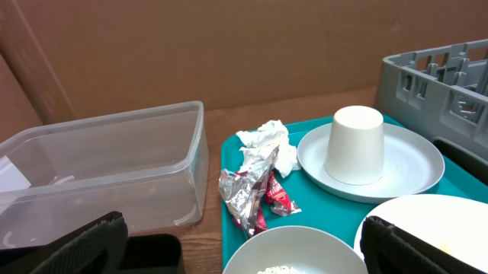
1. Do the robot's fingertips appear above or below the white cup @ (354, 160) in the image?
Below
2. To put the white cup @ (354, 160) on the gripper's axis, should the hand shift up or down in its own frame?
Down
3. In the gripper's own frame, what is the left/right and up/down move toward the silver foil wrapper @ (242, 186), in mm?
2 millimetres to the left and 107 millimetres down
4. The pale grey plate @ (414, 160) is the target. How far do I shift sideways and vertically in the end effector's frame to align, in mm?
240 millimetres to the right and 109 millimetres down
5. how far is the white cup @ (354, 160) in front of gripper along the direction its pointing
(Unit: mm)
Roughly 192 millimetres
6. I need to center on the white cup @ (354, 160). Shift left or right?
Right
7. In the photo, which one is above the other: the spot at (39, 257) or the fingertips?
The fingertips
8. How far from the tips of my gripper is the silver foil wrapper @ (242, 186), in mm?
Roughly 198 millimetres
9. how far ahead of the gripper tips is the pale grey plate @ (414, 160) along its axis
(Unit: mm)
Roughly 228 millimetres
